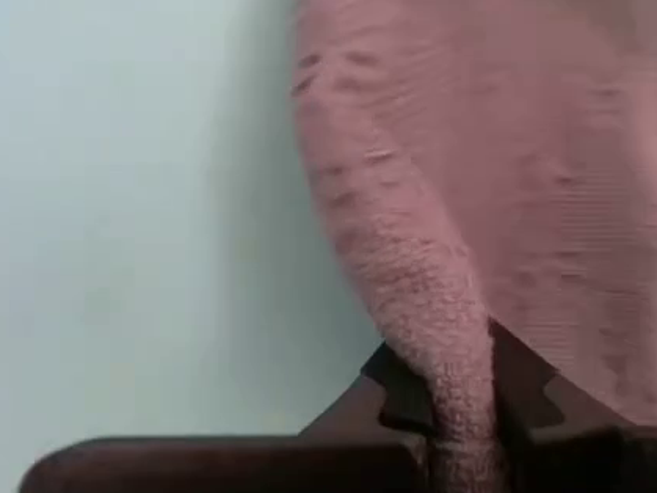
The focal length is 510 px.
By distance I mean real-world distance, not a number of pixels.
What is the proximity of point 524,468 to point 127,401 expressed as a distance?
112 millimetres

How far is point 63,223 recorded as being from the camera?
144 millimetres

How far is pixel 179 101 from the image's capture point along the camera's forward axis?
0.151m

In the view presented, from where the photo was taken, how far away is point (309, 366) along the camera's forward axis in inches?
5.84

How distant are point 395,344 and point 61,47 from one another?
0.415 ft

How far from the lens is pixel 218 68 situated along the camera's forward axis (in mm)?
152

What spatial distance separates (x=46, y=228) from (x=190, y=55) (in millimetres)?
61

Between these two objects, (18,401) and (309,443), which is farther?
(18,401)

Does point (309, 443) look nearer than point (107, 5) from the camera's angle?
Yes

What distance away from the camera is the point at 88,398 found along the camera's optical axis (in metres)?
0.141

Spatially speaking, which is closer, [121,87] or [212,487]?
[212,487]

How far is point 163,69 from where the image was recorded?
15.1 centimetres

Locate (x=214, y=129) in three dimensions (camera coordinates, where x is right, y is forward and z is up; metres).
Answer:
(-0.032, 0.152, 0.034)

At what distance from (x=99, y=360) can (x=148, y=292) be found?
21 mm

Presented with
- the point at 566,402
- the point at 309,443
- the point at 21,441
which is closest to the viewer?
the point at 309,443

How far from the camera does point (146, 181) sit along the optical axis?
0.485ft

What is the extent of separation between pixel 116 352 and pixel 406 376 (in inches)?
3.83

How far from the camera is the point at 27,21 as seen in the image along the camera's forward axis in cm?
14.6

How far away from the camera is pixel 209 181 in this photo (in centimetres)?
15.0

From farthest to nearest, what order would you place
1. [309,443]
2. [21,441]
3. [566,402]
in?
[21,441] → [566,402] → [309,443]

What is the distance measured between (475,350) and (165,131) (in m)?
0.110

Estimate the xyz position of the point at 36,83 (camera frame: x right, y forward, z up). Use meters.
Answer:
(-0.077, 0.146, 0.044)

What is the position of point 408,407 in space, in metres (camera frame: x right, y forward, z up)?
(0.010, 0.064, -0.021)
